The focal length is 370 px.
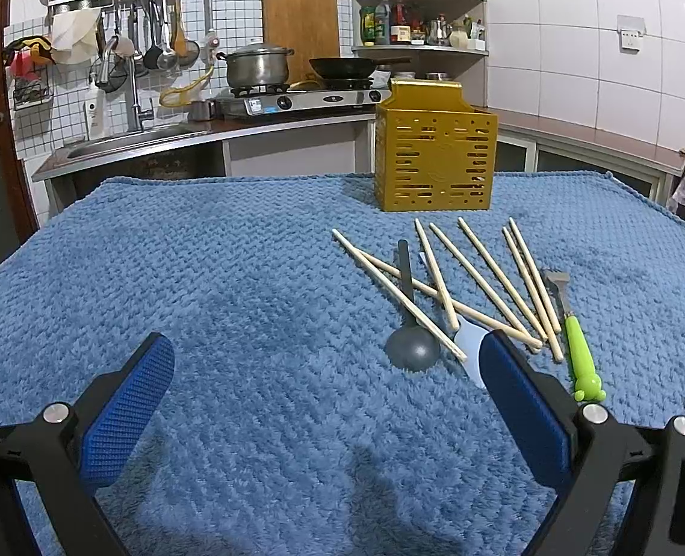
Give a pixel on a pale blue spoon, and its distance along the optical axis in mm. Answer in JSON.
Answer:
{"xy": [469, 342], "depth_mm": 243}

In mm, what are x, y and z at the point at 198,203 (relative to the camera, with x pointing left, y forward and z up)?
(205, 496, 104)

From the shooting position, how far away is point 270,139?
1199 millimetres

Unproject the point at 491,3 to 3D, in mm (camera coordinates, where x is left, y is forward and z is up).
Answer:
(-834, 1470, 1432)

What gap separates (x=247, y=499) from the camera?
155mm

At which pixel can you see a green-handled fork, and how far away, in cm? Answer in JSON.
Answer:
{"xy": [581, 354], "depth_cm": 21.9}

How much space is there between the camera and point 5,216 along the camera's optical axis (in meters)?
1.075

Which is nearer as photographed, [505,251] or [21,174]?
[505,251]

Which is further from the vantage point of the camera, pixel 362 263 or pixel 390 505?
pixel 362 263

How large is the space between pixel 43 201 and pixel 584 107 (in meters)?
2.514

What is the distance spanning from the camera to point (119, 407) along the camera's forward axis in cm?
7.3

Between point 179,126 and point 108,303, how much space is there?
3.976 feet

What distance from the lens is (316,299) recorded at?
0.302 meters

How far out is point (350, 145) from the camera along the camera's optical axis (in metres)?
1.419

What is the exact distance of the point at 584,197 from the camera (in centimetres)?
52.9

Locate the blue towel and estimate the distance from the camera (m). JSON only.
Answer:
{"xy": [204, 270], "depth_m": 0.335}

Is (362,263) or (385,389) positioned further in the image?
(362,263)

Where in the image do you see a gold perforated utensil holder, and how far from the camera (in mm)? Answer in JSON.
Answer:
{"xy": [436, 150], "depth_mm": 428}

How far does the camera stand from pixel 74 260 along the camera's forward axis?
337mm

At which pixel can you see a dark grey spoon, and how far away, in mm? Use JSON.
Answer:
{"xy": [412, 345], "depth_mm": 245}

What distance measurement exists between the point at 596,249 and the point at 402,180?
25.9 centimetres

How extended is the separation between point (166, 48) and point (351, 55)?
103.4 cm
